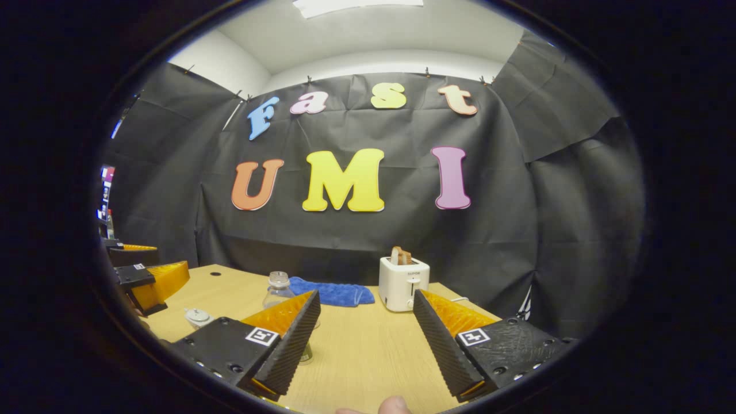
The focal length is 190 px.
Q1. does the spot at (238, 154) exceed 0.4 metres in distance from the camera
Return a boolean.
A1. true

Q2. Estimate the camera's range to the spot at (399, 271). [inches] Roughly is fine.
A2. 19

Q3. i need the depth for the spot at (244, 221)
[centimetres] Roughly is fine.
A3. 79

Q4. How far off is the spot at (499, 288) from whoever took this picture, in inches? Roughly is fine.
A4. 24

